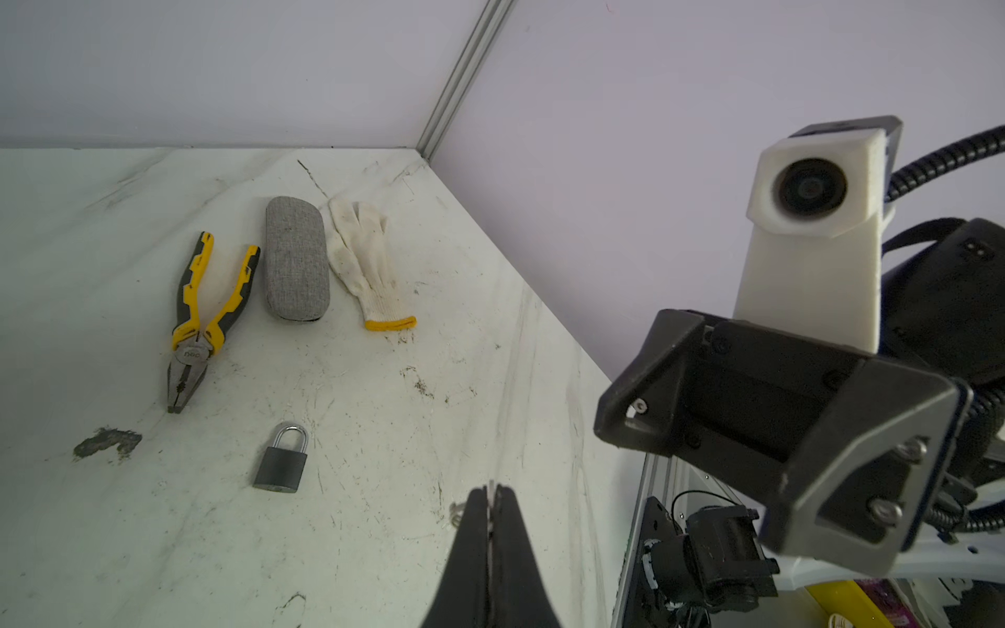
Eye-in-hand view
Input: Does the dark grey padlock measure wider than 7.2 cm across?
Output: no
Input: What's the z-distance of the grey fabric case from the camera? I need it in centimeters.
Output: ~35.7 cm
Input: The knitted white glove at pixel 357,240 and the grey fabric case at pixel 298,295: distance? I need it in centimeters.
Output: ~13.9 cm
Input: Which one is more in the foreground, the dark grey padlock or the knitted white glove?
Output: the dark grey padlock
